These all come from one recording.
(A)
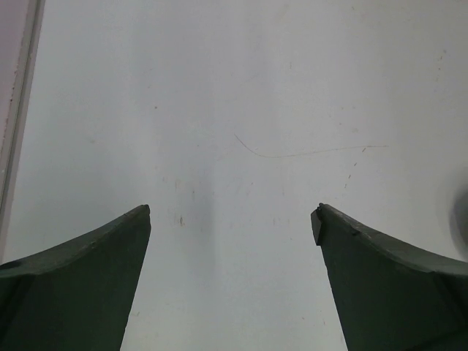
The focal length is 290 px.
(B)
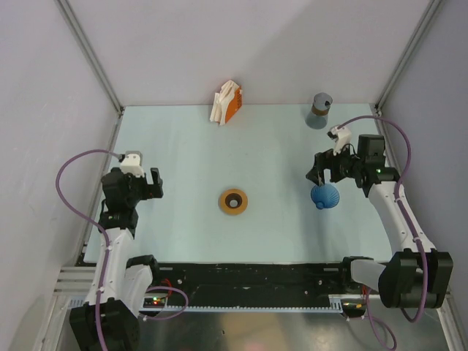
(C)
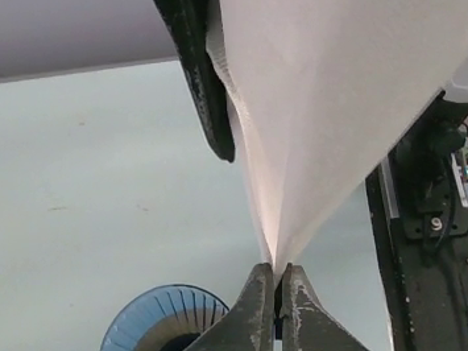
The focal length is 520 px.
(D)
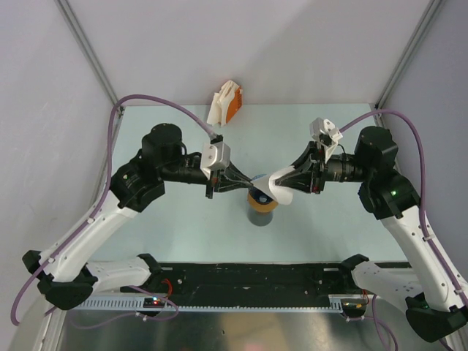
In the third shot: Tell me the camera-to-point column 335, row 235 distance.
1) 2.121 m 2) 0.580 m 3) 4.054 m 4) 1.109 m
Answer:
2)
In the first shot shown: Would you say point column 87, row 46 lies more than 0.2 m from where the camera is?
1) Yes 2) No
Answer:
1)
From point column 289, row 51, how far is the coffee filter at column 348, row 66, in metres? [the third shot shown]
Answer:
0.018 m
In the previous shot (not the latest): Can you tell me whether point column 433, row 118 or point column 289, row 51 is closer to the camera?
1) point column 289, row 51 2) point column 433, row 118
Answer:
1)
